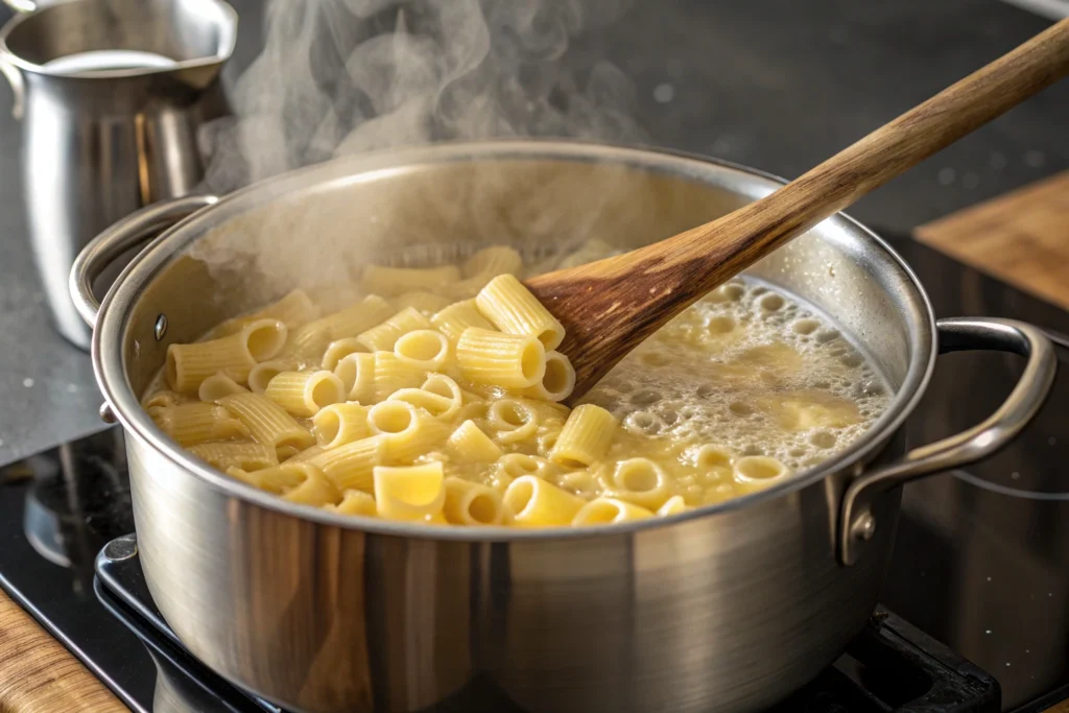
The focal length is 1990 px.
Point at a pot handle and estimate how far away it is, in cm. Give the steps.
Position in the image: (966, 440)
Edge pixels: (839, 560), (1040, 330)
Apparent size = sqrt((1040 - 839)^2 + (560 - 330)^2) = 305 px
Real size: about 9.1 cm
Depth = focal length * real size / apparent size = 1990 * 9.1 / 305 = 59.4 cm
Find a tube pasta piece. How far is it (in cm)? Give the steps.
Position in the image: (223, 355)
Edge pixels: (166, 375), (286, 332)
Apparent size = sqrt((286 - 166)^2 + (375 - 332)^2) = 127 px
Real size: about 4.7 cm
Depth = focal length * real size / apparent size = 1990 * 4.7 / 127 = 73.6 cm
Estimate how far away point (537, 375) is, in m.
0.705
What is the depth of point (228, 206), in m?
0.724
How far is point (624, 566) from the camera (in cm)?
56.3
